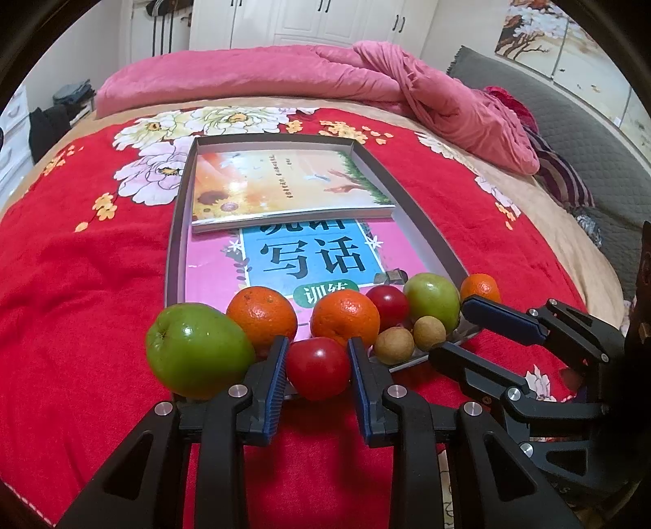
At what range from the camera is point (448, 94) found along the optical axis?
445 mm

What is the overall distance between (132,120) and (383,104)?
68.6 centimetres

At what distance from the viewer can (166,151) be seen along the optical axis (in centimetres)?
25.7

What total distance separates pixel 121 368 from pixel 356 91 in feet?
2.57

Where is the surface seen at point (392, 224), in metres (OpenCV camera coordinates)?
(0.077, -0.057, 0.255)

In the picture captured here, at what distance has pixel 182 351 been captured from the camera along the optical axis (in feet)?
0.27

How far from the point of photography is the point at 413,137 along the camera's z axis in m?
0.43

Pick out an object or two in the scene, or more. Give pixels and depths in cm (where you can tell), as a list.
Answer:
- pink quilt [427, 94]: 48.8 cm
- grey tray [175, 244]: 15.5 cm
- red tomato [318, 368]: 9.7 cm
- red flowered bedspread [81, 285]
- big green apple [198, 350]: 8.3 cm

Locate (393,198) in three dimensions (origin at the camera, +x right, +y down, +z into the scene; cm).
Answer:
(8.3, -9.1, 26.7)

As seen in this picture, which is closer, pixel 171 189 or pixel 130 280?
pixel 130 280

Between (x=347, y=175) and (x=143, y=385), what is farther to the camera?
(x=347, y=175)

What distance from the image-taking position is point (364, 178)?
0.952 feet

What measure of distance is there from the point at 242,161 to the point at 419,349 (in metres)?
0.26

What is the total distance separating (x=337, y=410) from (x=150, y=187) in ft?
0.89

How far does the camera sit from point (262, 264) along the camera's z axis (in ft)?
0.62

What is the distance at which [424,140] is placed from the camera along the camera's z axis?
43.0 centimetres

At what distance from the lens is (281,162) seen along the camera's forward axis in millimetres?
274

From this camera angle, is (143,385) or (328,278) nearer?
(143,385)
